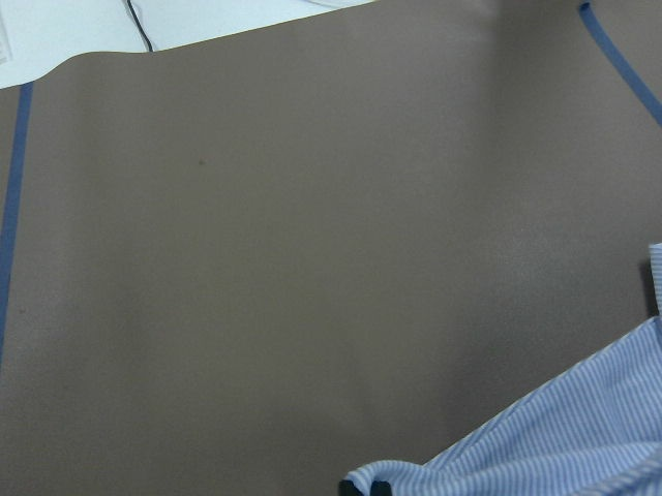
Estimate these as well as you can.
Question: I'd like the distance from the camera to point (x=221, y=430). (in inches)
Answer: 8.8in

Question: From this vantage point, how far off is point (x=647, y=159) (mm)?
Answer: 274mm

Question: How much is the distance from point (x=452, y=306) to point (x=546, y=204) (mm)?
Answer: 83mm

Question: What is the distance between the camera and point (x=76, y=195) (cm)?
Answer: 29.8cm

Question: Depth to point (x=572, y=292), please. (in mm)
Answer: 240mm

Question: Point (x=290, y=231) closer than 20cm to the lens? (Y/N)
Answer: N

